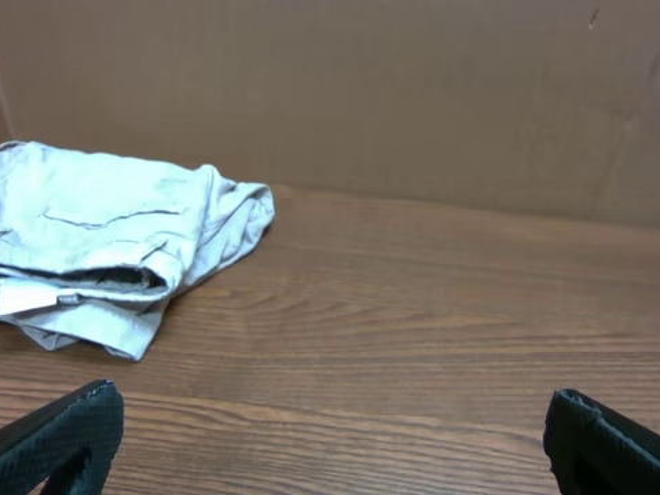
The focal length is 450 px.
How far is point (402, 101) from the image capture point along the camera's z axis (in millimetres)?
564

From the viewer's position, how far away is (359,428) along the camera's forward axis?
292mm

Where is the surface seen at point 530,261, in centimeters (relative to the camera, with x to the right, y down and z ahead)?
(23.1, 1.7, 51.0)

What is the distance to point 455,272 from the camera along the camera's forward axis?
1.546 ft

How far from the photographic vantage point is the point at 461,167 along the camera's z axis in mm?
607

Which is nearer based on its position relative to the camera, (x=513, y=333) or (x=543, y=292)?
(x=513, y=333)

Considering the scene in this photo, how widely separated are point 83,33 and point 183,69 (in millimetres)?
120

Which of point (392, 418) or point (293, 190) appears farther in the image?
point (293, 190)

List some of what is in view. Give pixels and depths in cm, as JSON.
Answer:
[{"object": "brown cardboard wall", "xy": [376, 95], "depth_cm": 56.0}]

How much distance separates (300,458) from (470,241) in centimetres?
35.6

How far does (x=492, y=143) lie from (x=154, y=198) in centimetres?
42.6

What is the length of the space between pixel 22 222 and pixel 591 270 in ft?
1.925

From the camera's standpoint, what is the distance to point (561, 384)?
0.346 m

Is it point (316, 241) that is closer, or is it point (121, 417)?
point (121, 417)

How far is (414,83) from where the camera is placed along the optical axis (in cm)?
55.1

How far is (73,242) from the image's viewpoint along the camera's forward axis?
372 millimetres

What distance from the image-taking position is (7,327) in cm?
33.3

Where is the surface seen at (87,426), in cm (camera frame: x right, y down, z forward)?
(-4.5, 3.3, 8.3)
